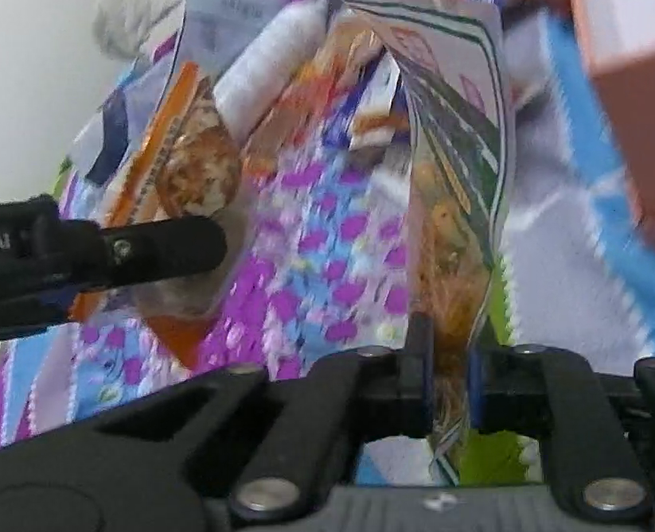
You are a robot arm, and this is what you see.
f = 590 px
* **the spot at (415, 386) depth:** 4 in
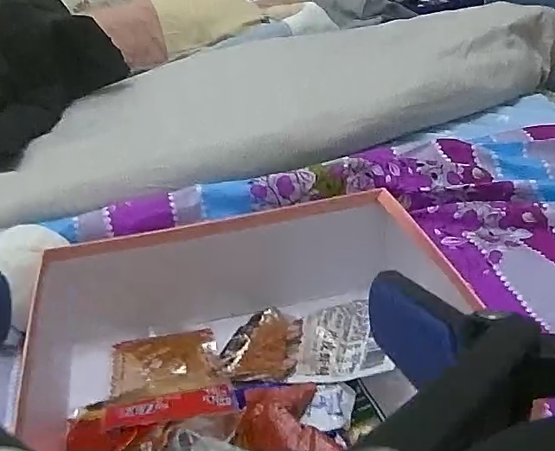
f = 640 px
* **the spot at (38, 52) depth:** 40 in
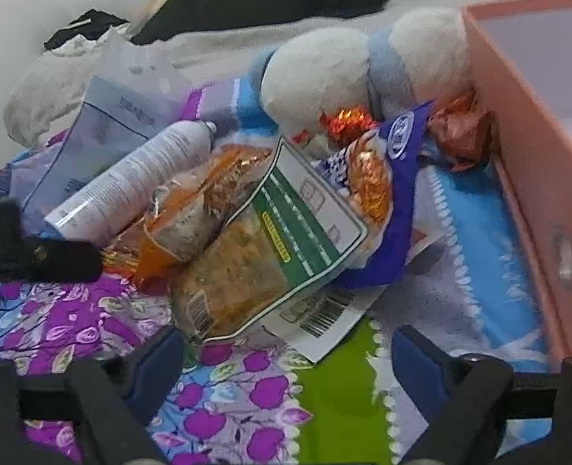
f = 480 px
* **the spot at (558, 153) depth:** 6 in
